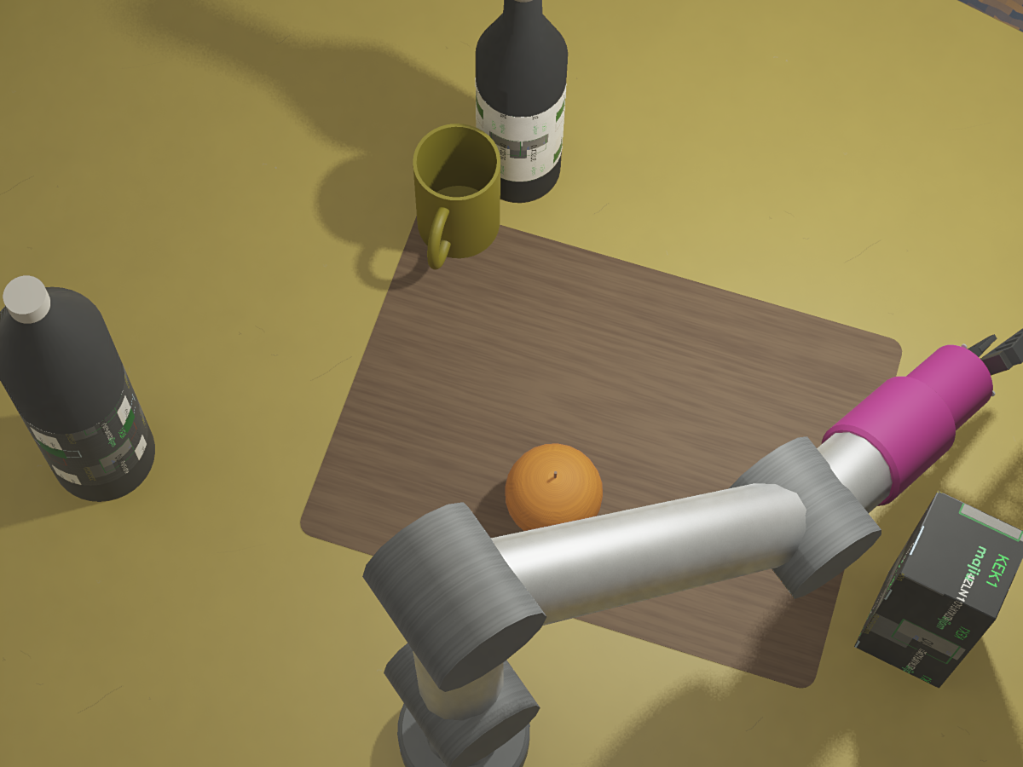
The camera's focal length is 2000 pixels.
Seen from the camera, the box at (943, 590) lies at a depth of 5 feet.
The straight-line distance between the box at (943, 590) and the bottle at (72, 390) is 2 feet.
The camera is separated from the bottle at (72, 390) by 5 feet.
